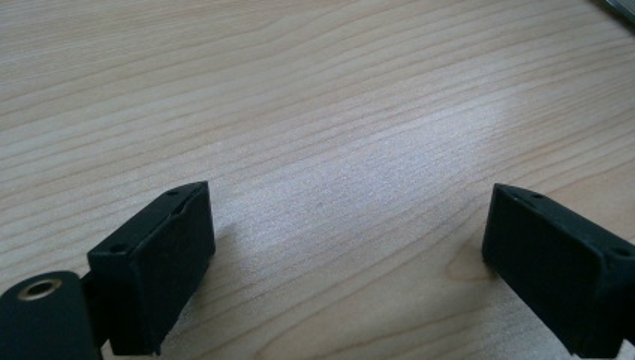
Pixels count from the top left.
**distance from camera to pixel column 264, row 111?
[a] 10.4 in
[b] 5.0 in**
b

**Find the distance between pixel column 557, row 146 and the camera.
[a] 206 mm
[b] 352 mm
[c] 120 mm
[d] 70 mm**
c

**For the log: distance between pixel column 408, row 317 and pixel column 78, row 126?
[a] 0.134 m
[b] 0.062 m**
a

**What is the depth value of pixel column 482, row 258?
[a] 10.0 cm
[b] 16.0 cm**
a

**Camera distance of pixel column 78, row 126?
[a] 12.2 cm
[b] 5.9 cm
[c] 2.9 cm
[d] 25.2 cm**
a

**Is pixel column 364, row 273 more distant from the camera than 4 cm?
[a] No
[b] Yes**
b

